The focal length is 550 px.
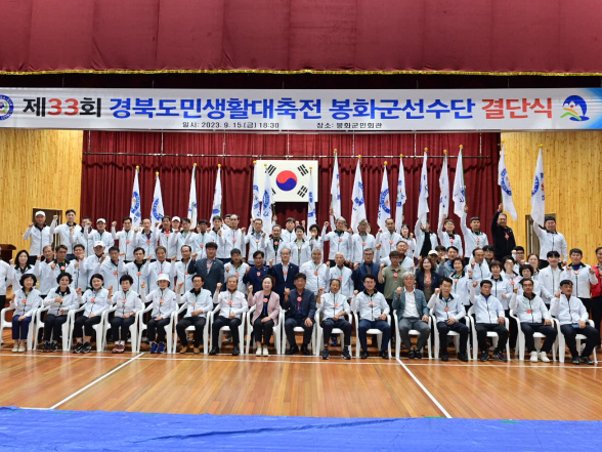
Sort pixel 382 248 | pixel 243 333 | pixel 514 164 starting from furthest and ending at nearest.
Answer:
pixel 514 164 → pixel 382 248 → pixel 243 333

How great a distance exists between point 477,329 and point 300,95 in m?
5.18

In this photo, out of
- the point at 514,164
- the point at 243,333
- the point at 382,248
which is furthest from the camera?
the point at 514,164

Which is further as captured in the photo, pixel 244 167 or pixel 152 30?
pixel 244 167

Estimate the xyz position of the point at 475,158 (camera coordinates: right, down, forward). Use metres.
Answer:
(4.66, -1.81, 14.87)

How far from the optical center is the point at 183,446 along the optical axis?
424 centimetres

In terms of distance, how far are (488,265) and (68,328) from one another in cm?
675

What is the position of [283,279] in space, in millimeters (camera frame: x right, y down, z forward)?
(-296, 874, 9073)

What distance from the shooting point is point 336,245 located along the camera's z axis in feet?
32.7

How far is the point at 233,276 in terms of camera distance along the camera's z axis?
8.73 m

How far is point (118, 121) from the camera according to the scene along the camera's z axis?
10325mm

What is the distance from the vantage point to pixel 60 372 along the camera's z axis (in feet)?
22.3

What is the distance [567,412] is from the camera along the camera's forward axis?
5.44 m

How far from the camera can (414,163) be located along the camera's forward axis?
15029 millimetres

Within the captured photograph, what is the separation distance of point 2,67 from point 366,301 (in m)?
8.08

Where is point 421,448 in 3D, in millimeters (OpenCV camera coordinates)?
(928, 1715, 4300)

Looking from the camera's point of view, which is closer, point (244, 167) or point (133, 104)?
point (133, 104)

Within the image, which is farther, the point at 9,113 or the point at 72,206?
the point at 72,206

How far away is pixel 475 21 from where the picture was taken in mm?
10282

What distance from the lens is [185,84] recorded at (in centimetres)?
1128

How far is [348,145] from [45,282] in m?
8.86

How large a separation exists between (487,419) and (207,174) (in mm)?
11465

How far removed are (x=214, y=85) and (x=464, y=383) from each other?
7659mm
